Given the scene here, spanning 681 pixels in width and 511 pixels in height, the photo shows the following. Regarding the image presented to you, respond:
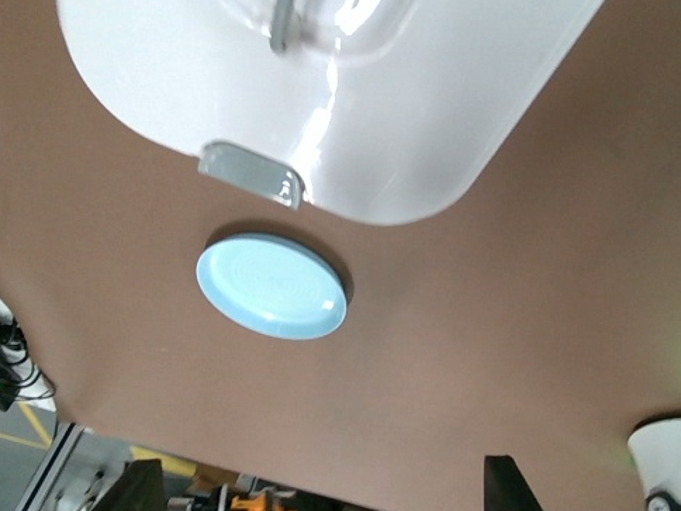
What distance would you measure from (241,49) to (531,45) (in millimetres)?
142

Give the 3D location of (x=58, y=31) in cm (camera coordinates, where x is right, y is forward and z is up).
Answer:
(-24.3, 48.1, 19.3)

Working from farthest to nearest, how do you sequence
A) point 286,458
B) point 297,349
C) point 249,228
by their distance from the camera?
1. point 286,458
2. point 297,349
3. point 249,228

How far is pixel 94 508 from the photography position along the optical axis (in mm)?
124

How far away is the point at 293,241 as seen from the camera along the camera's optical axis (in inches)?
24.14

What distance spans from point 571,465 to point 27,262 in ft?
2.916

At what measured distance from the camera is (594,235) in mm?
508

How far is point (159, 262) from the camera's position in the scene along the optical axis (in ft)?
2.305

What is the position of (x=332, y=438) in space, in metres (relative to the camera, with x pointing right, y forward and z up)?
(-0.014, 0.995, -0.337)

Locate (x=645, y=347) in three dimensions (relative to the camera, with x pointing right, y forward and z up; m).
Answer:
(0.351, 0.609, -0.105)

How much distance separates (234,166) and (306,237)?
10.79 inches

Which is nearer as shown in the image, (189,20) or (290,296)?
(189,20)

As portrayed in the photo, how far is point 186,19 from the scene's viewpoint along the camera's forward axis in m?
0.273

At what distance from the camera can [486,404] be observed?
2.568 ft

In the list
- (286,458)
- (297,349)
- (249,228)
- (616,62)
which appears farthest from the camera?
(286,458)

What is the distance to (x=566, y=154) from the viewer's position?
45.2 centimetres

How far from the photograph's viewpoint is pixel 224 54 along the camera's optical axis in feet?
0.927

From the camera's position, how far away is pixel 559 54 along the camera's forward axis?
0.250 m

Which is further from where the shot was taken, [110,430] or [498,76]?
[110,430]

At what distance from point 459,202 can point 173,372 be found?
62.7cm

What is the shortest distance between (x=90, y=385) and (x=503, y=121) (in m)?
1.018

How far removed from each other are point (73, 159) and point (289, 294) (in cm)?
28.3

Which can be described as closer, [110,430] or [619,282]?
[619,282]
